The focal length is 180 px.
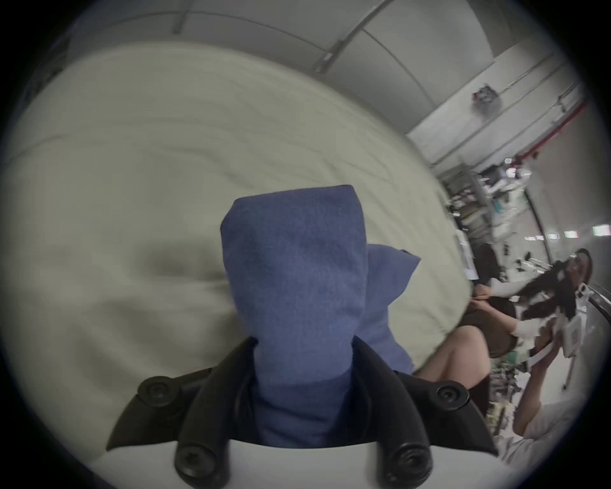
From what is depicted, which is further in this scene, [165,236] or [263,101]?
[263,101]

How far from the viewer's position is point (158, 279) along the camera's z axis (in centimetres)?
10.6

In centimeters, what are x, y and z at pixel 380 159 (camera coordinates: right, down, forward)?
(18.1, -20.8, 38.6)

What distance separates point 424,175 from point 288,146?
640mm

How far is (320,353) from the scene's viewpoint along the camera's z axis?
0.06m

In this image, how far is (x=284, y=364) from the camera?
6.1cm

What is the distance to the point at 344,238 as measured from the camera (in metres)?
0.07

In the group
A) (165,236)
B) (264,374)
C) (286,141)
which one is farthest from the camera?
(286,141)

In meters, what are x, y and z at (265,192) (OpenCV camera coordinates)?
(-0.043, -0.056, 0.183)

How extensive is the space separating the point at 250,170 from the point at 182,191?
77 millimetres

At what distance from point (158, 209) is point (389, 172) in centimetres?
44.7

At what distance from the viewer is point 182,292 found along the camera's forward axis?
0.371ft

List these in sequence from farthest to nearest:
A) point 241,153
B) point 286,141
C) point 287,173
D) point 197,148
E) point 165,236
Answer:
point 286,141, point 287,173, point 241,153, point 197,148, point 165,236

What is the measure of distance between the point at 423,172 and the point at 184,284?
32.92 inches

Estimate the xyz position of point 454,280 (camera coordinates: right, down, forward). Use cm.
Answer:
(40.5, 9.5, 37.9)

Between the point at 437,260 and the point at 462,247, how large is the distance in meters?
0.40

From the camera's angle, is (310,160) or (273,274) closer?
(273,274)

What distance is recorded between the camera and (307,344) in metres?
0.06

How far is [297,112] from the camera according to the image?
29.1 cm

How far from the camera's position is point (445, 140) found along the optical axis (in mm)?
1623

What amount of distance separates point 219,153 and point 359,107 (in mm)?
686

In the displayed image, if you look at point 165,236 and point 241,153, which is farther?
point 241,153

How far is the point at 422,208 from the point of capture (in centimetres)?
41.1
